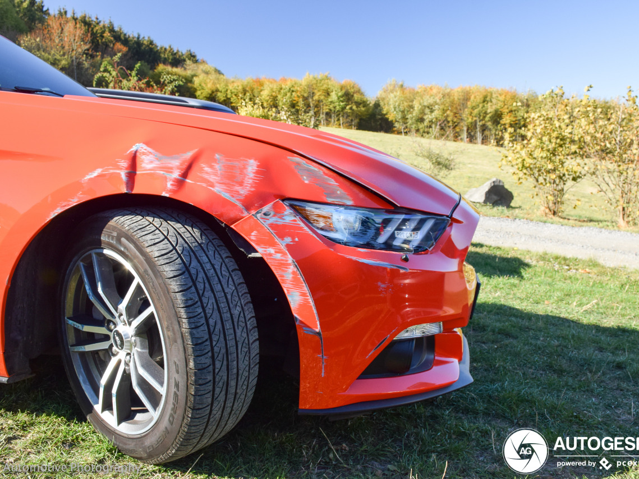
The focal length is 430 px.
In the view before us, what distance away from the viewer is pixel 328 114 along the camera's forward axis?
48658 mm

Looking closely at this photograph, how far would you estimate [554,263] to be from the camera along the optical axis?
604 cm

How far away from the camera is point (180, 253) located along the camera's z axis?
4.42 feet

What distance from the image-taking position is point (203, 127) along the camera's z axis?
1.44 metres

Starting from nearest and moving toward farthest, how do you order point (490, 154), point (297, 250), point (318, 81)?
1. point (297, 250)
2. point (490, 154)
3. point (318, 81)

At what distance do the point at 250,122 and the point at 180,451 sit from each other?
1148 mm

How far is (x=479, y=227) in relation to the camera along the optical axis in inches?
344

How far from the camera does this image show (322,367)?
1369mm

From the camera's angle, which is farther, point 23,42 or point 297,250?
point 23,42

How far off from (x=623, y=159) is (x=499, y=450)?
34.9 feet

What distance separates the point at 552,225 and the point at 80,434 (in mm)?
10274

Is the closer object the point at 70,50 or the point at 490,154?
the point at 70,50

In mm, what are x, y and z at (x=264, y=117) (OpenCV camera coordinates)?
(-1304, -2893, 10255)

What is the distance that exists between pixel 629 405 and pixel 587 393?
19 centimetres

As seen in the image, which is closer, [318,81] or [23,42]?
[23,42]

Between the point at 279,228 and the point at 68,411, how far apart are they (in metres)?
1.26

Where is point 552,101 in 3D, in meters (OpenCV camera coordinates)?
(6.10, -3.61, 11.34)

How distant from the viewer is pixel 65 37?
1083 inches

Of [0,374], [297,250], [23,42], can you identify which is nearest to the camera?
[297,250]

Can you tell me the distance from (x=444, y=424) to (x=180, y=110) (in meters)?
1.71

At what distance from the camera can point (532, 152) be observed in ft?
36.6

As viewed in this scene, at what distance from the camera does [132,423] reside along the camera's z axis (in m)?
1.54

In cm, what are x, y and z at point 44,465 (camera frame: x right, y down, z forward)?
(-94, 77, 148)
